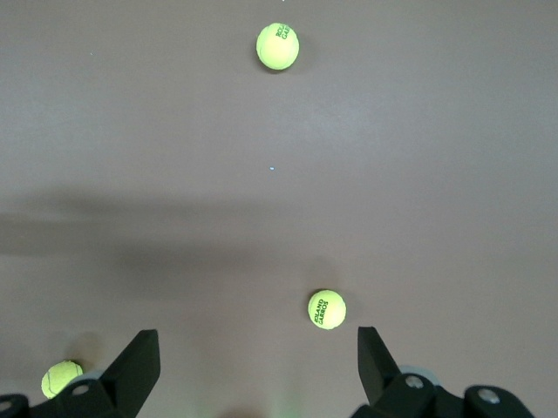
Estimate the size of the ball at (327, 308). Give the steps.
Actual size ≈ 6.9 cm
Edge pixels: (327, 289), (327, 329)
Size in the image = 329 − 289 = 40 px
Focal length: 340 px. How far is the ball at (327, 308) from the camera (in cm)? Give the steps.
Depth = focal length × actual size / size in the image = 340 × 6.9 / 40 = 58.6 cm
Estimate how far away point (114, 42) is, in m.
0.57
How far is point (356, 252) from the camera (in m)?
0.63
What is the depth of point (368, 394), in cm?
14.2
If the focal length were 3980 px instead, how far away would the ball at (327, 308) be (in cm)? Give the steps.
Depth = focal length × actual size / size in the image = 3980 × 6.9 / 40 = 686.5 cm
